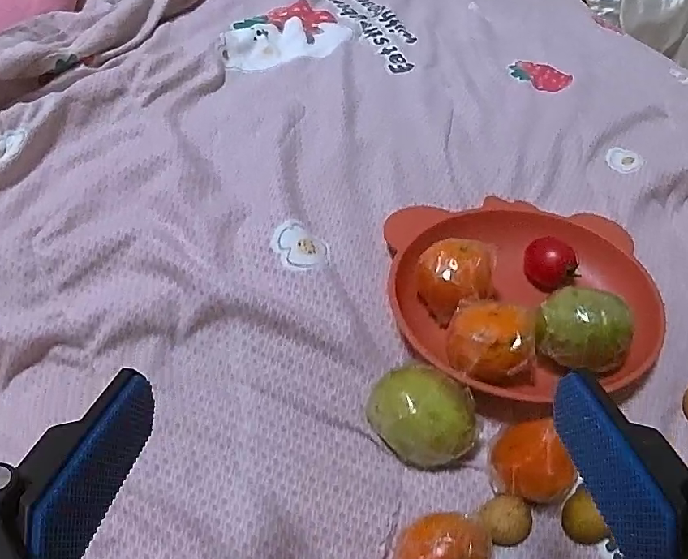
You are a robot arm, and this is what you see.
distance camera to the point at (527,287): 27.8 centimeters
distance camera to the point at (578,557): 18.2 centimeters
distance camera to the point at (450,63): 42.5 centimeters
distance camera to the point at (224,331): 24.3 centimeters
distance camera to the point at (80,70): 36.6 centimeters
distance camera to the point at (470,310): 23.2 centimeters
